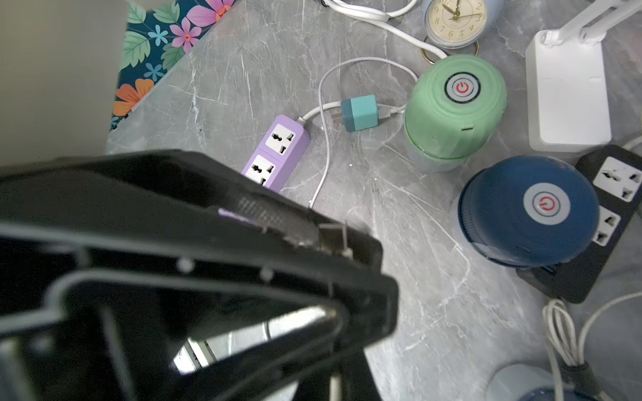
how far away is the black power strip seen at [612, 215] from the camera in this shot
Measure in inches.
8.8
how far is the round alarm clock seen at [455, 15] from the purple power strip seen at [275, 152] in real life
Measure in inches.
10.3
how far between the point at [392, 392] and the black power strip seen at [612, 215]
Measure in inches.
11.1
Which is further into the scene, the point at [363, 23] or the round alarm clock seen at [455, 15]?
point at [363, 23]
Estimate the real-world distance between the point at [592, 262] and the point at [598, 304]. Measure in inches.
2.1
